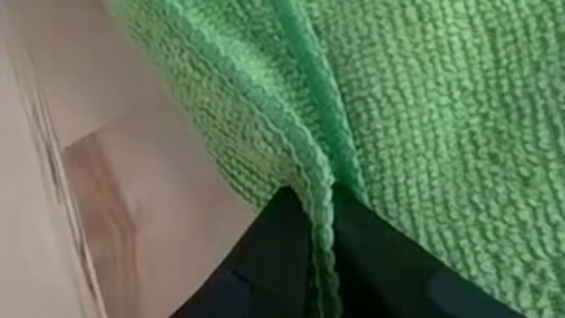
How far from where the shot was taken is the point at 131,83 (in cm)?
13.0

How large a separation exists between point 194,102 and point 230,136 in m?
0.011

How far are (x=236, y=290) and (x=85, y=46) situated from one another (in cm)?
8.5

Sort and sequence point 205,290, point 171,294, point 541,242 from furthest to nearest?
point 171,294 > point 541,242 > point 205,290

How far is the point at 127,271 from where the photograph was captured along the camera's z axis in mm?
128

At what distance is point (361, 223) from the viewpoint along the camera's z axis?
9.1 centimetres

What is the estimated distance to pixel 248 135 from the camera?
110 mm

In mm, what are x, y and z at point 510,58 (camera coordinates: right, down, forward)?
(36, -16, 97)

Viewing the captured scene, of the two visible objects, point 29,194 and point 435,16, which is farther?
point 29,194

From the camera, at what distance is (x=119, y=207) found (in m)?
0.130

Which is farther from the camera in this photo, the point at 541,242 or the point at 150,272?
the point at 150,272

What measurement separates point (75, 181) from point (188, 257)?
33 mm

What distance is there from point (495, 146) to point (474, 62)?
0.046 feet

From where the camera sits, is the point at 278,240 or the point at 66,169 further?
the point at 66,169

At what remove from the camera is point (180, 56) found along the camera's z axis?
11.8cm

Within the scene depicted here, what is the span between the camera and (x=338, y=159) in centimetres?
10.5

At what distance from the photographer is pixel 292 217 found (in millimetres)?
93

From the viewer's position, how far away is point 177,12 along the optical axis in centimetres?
11.6

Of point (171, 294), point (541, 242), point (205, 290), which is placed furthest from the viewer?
point (171, 294)

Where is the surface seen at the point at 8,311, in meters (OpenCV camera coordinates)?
(-0.061, 0.034, 0.139)

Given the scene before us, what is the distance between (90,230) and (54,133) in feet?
0.079

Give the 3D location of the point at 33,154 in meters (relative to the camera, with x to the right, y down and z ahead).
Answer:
(-0.056, -0.001, 0.139)
